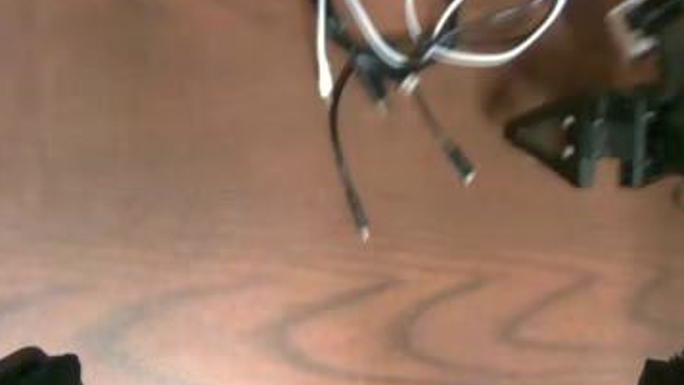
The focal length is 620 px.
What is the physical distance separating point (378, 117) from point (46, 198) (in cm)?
23.0

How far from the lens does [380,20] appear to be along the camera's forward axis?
46.5 cm

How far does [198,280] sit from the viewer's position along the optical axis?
1.373ft

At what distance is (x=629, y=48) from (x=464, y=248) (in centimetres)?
19.0

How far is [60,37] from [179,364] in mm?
221

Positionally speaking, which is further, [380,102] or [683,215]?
[683,215]

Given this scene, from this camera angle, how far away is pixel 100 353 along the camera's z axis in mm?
397

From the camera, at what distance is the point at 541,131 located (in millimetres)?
433

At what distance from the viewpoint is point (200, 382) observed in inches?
16.50

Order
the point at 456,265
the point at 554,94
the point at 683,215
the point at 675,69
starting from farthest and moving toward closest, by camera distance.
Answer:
the point at 683,215 → the point at 554,94 → the point at 456,265 → the point at 675,69

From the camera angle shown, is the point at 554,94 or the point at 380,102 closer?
the point at 380,102

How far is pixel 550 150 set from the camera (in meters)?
0.43

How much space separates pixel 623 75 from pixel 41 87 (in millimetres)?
473

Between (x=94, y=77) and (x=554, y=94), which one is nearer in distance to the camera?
(x=94, y=77)

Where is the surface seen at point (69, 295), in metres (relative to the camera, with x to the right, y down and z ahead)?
(-0.167, 0.063, 0.391)

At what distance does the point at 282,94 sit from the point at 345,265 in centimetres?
13.1

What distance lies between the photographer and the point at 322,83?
447mm

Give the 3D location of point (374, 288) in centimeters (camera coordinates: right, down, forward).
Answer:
(2.5, 7.0, 46.4)

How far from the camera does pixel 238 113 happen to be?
1.402 ft

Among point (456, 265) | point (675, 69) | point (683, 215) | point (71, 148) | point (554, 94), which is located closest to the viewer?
point (71, 148)

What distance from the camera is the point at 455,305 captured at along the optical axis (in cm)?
48.8

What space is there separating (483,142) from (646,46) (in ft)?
0.46

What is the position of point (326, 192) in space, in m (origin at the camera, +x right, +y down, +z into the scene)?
(-0.010, -0.001, 0.450)
